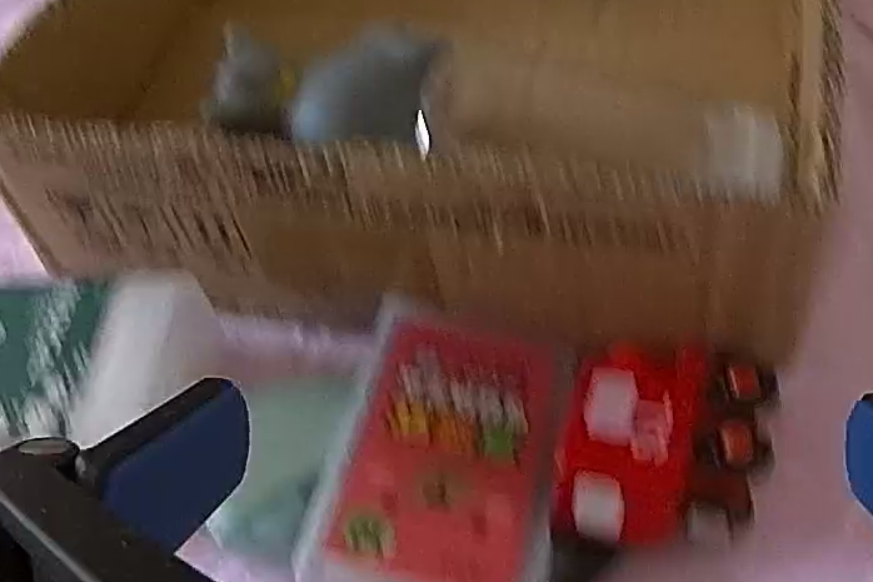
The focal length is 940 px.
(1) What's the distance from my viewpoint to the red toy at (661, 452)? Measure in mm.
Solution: 207 mm from the camera.
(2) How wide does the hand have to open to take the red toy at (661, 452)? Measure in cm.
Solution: I'd estimate 4.9 cm.
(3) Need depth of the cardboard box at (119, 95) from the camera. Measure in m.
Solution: The camera is 0.318 m from the cardboard box at (119, 95).
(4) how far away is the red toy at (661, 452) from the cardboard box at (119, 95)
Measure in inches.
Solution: They're about 9.2 in apart.
